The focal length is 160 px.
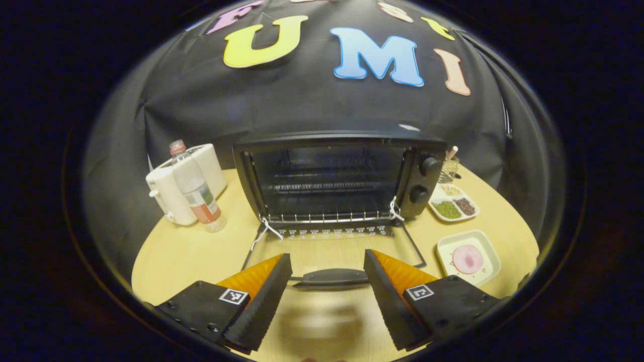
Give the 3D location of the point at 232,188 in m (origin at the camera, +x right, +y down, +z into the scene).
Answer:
(-0.285, 0.015, 0.453)

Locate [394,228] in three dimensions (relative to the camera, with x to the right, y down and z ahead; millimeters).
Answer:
(141, 96, 281)

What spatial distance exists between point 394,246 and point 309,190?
0.724 ft

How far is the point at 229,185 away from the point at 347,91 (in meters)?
0.517

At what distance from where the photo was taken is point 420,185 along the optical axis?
0.241m

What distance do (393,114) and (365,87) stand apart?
140 millimetres

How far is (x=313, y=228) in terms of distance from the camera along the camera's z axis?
0.294 metres

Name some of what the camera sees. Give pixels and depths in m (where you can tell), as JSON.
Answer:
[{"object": "door handle", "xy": [330, 276], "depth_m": 0.199}, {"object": "wire rack", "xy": [326, 217]}, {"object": "electric oven", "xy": [425, 151], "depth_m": 0.206}, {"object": "white appliance", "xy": [163, 193]}, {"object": "glass door", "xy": [332, 248]}, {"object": "bottle", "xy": [195, 188], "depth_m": 0.240}]

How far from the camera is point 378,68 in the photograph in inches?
15.00

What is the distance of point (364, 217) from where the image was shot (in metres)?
0.275

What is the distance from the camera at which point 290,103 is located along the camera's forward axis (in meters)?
0.447

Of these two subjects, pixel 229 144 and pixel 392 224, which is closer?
pixel 392 224

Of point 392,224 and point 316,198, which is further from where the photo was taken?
point 316,198

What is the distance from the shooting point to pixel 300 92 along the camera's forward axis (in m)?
0.430

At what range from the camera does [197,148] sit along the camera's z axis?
0.357 m

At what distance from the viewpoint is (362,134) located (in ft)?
0.657

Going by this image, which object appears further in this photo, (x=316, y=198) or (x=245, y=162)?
(x=316, y=198)

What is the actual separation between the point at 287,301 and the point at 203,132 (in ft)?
2.180
